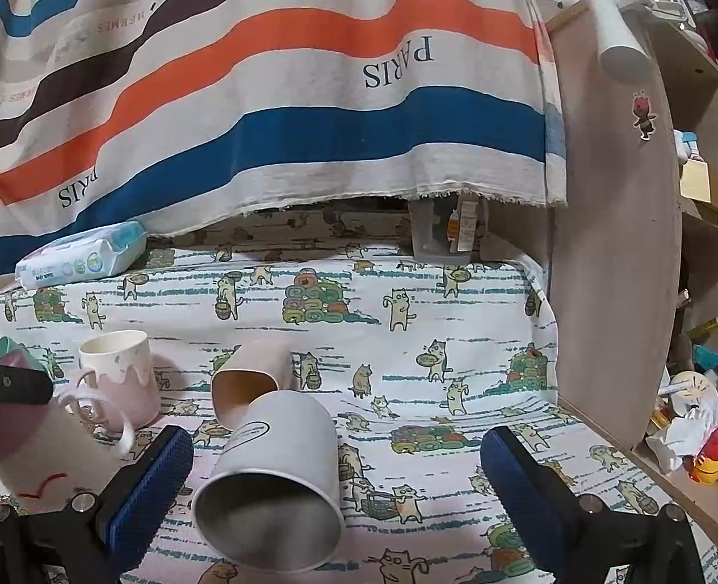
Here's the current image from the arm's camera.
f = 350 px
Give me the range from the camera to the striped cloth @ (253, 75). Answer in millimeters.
329 millimeters
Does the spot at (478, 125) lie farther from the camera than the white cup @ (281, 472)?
Yep
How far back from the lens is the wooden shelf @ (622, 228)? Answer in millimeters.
286 millimeters
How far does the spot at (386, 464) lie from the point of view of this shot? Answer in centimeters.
27.6 centimeters
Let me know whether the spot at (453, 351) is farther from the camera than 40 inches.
Nope
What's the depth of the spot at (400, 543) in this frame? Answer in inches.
7.3 inches
